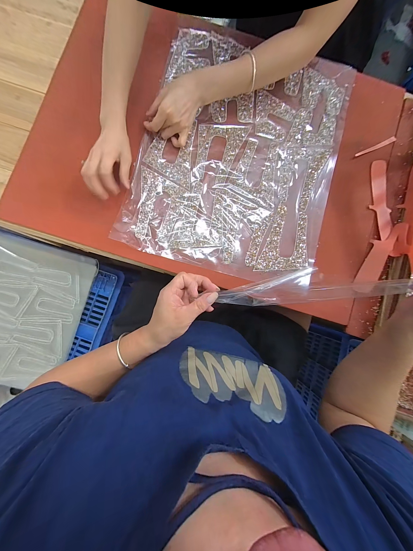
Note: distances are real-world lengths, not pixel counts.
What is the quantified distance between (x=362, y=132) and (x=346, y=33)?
33.5cm

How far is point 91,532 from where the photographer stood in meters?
0.126

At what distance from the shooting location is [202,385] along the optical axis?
0.256 m

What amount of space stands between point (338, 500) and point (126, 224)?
0.491m

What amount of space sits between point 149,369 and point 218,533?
16.1 cm

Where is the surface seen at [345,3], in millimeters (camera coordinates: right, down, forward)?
(244, -476, 352)

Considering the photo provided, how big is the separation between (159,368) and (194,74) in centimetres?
51.8

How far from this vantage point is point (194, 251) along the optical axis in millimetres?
438

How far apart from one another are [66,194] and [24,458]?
1.429 feet

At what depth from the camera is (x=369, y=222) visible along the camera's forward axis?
1.533 ft

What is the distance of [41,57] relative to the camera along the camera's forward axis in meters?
0.452

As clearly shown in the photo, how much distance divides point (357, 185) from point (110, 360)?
62.5 cm

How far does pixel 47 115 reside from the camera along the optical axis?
1.434 feet

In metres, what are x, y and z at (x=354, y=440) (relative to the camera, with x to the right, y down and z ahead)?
(0.194, 0.217, 0.264)

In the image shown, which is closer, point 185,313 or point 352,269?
point 185,313

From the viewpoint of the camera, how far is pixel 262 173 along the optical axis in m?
0.458

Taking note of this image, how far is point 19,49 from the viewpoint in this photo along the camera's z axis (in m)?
0.454

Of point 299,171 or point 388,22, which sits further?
point 388,22

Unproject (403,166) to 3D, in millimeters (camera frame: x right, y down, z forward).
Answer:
(472, -260, 481)

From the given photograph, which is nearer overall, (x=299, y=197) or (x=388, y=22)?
(x=299, y=197)

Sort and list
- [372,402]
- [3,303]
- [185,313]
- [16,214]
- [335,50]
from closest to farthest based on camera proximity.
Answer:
[185,313] < [372,402] < [16,214] < [335,50] < [3,303]

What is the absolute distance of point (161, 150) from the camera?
1.468ft

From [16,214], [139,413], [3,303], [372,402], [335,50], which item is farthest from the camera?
[3,303]
